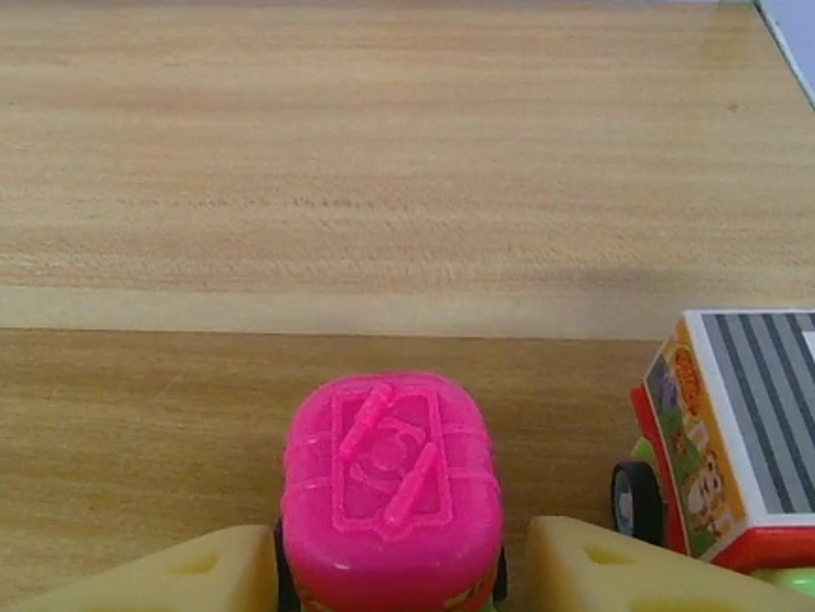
Q1. how much do we translate the arm in the plane at right angles to the fingers to target the pink-topped block
A1. Left by 0.002m, up by 0.015m

